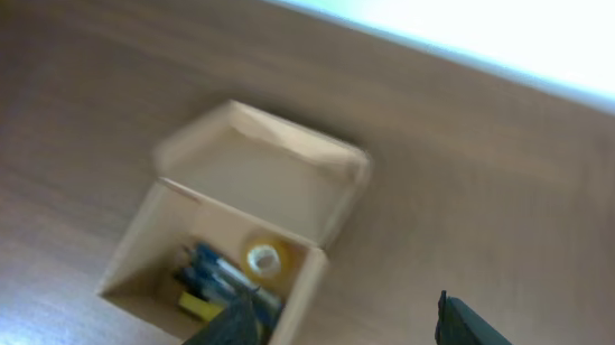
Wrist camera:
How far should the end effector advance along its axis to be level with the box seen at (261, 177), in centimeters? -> ~31.6 cm
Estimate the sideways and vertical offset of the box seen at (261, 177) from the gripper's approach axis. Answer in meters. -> Left by 0.105 m, down by 0.101 m
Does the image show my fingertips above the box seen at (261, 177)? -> No
